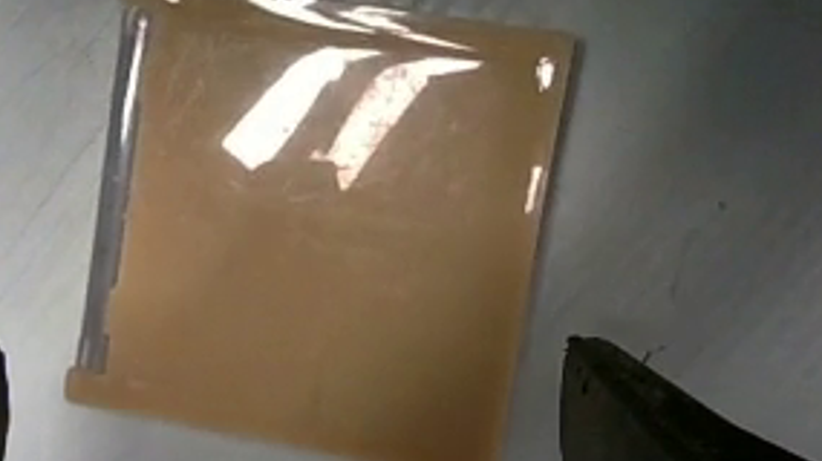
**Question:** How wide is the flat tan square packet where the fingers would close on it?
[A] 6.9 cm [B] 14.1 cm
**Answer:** A

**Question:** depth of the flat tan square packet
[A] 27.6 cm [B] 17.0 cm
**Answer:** B

